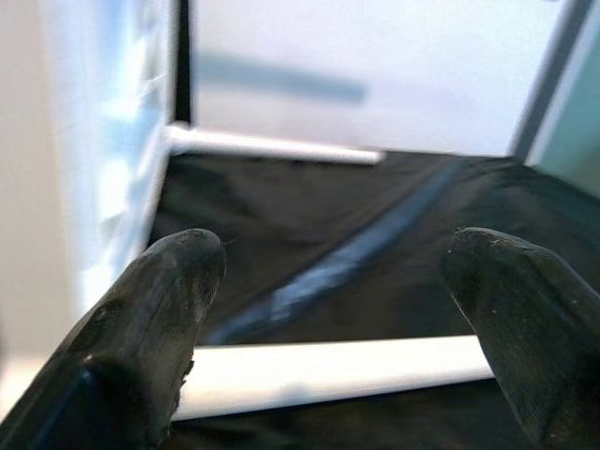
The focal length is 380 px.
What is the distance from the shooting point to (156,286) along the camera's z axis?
0.219 ft

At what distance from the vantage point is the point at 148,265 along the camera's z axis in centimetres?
7.0

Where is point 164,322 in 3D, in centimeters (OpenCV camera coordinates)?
(-2.5, 1.8, 6.6)

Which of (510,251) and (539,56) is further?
(539,56)

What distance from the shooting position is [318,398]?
23.6 centimetres

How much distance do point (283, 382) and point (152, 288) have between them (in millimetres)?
184

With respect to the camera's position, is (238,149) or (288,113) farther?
(288,113)

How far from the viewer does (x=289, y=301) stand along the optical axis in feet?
1.072

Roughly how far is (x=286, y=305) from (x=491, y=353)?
0.251 meters

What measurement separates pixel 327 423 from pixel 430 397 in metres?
0.081

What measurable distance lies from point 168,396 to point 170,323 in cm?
1.4

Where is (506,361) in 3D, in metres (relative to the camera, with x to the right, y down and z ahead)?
(0.041, 0.028, 0.075)

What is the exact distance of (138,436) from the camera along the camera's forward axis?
63 millimetres

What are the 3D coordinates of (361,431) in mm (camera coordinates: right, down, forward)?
(35, 125, 224)

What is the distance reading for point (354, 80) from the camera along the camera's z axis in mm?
818

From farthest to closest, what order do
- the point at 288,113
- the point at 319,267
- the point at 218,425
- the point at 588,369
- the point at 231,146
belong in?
1. the point at 288,113
2. the point at 231,146
3. the point at 319,267
4. the point at 218,425
5. the point at 588,369

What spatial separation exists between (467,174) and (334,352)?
0.613m

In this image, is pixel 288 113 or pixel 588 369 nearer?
pixel 588 369

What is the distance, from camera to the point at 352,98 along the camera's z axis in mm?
833

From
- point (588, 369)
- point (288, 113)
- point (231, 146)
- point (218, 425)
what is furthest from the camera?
point (288, 113)

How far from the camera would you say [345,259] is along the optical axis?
0.403 metres

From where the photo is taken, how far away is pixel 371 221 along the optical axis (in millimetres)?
494

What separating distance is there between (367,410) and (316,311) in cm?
9.8
